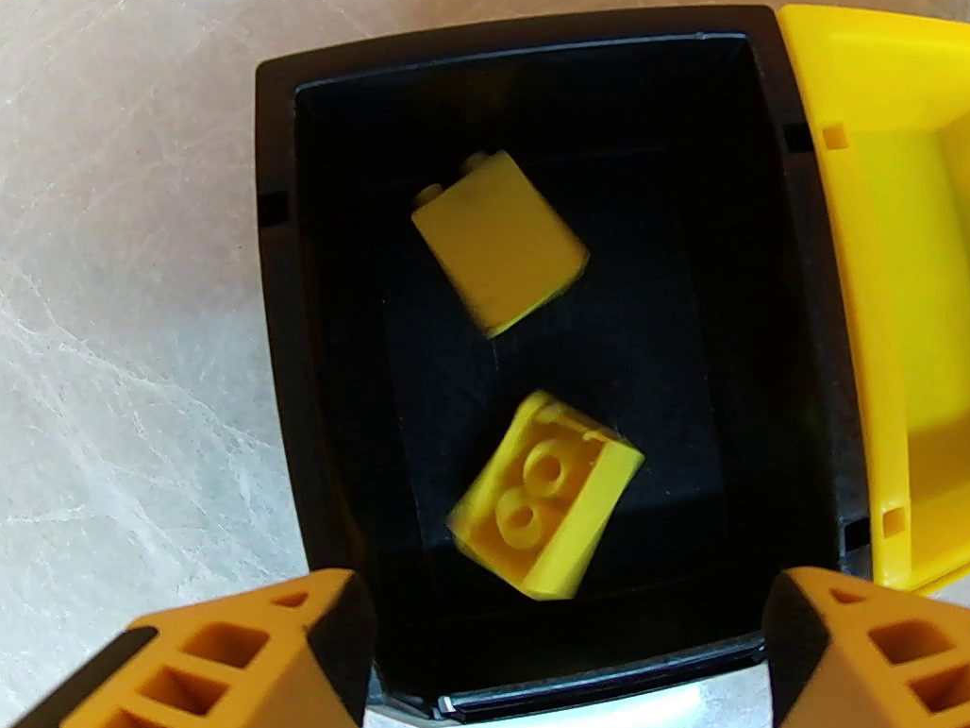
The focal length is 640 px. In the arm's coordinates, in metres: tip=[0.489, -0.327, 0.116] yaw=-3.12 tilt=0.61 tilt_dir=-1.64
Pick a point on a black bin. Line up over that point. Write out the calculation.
Black bin: pixel (276, 305)
Spot straight below the gripper: (503, 487)
Offset right in the picture ≈ -0.047 m
Offset up in the picture ≈ 0.044 m
Picture right, in the arm's axes = (cos(yaw), sin(yaw)) = (cos(-3.12), sin(-3.12)) = (-1.000, -0.022)
Picture up, in the arm's axes = (-sin(yaw), cos(yaw)) = (0.022, -1.000)
Move = offset right × picture right + offset up × picture up = -0.047 × (-1.000, -0.022) + 0.044 × (0.022, -1.000) = (0.048, -0.043) m
Goal = tip + move = (0.489, -0.327) + (0.048, -0.043) = (0.537, -0.370) m
Distance to move = √(0.048² + (-0.043)²) = 0.064 m
Lined up already (within 0.02 m)? 0.064 ≥ 0.02, so no
